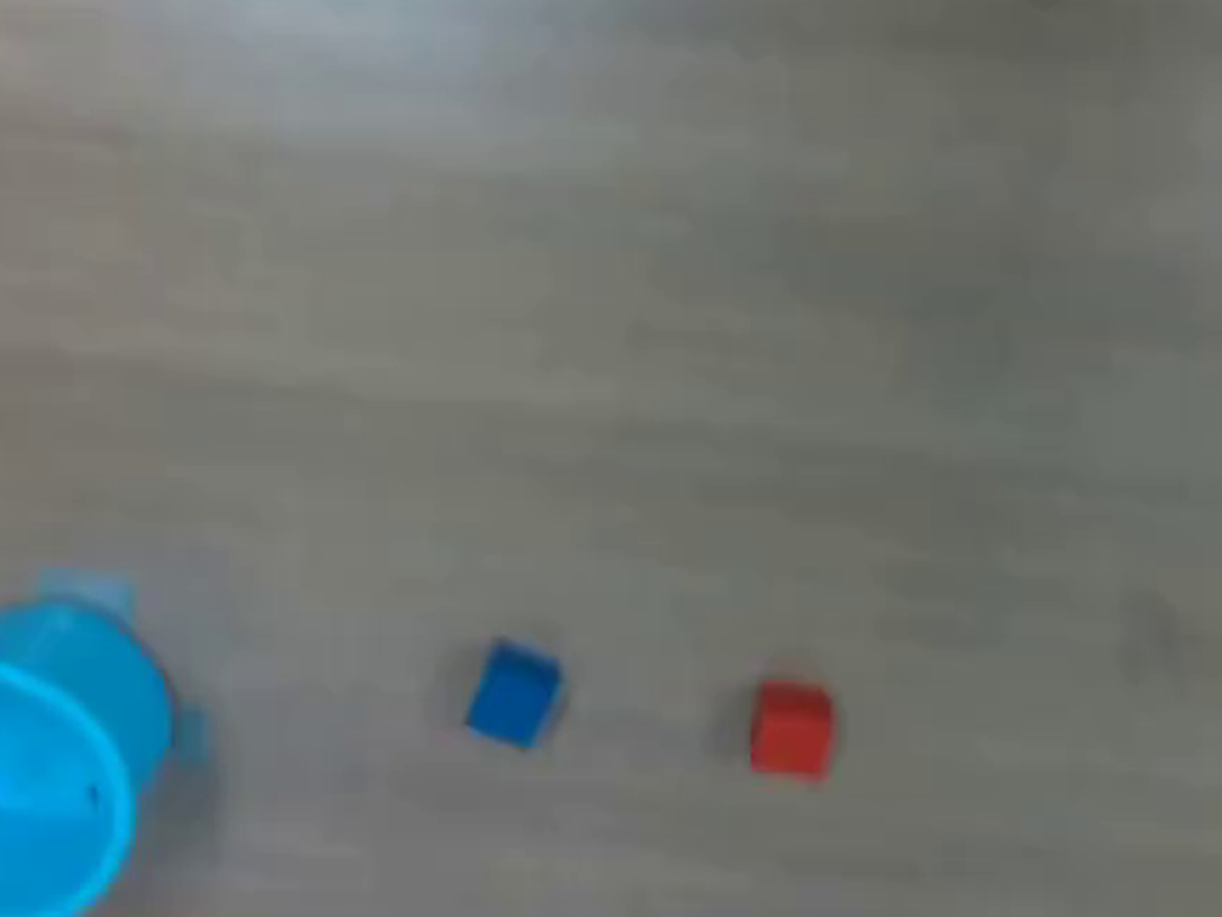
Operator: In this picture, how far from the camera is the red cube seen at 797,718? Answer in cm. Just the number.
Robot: 60.4
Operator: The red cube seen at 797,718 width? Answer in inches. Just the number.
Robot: 1.1
